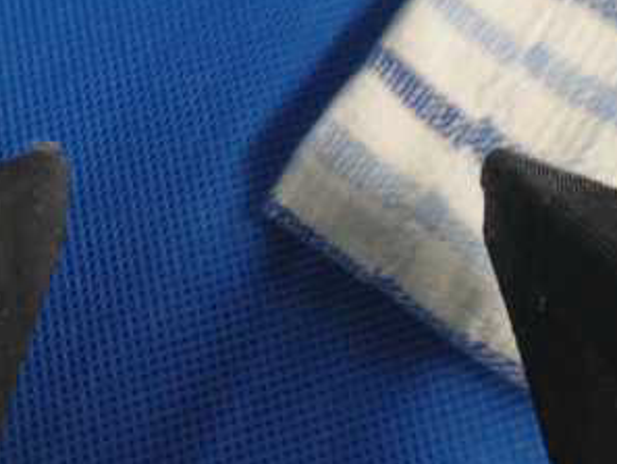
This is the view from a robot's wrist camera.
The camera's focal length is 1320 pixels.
From this vantage point, how far off is the spot at pixel (318, 419)?
A) 44 millimetres
B) 88 millimetres
C) 178 millimetres
C) 178 millimetres
Compute the depth of the spot at pixel (383, 331) in camera coordinates.
A) 179 millimetres
B) 298 millimetres
C) 107 millimetres
D) 64 millimetres
A) 179 millimetres
Say the depth of the spot at pixel (476, 350).
A) 173 millimetres
B) 87 millimetres
A) 173 millimetres
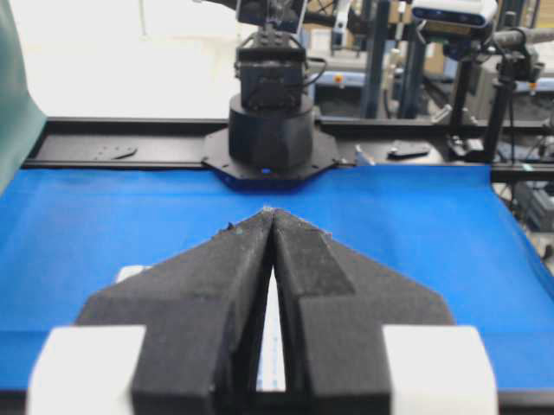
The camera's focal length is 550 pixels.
From this vantage point, how far off is the spot at pixel (446, 269)?
A) 634 millimetres
B) 1569 millimetres
C) 998 millimetres
A) 634 millimetres
Compute the depth of the spot at pixel (294, 101) in camera coordinates.
A) 248 millimetres
B) 745 millimetres
C) 430 millimetres
B) 745 millimetres
Say the depth of the spot at pixel (48, 244).
A) 309 millimetres
B) 452 millimetres
C) 212 millimetres
D) 660 millimetres
D) 660 millimetres
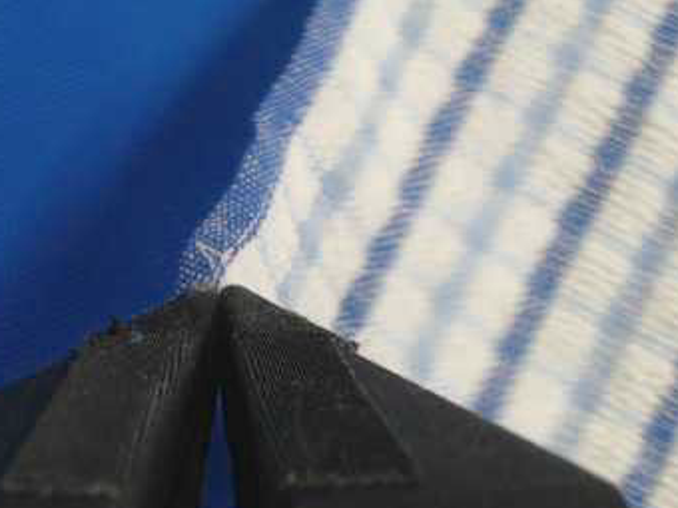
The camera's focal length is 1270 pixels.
From this vantage point, how far off is the spot at pixel (377, 455)?
A) 215 millimetres
B) 452 millimetres
C) 102 millimetres
C) 102 millimetres
Compute the depth of the spot at pixel (304, 32) in camera coordinates.
A) 662 millimetres
B) 226 millimetres
C) 387 millimetres
D) 1131 millimetres
B) 226 millimetres
Say the depth of the spot at pixel (312, 467).
A) 100 millimetres
B) 57 millimetres
C) 19 millimetres
D) 33 millimetres
A) 100 millimetres
